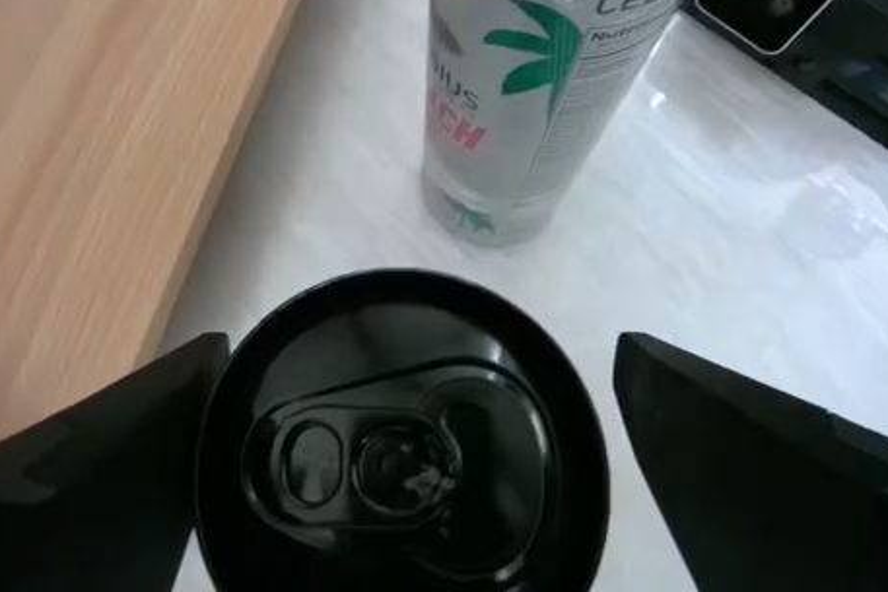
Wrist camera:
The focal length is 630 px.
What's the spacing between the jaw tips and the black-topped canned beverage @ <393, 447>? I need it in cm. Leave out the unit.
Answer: 2.6
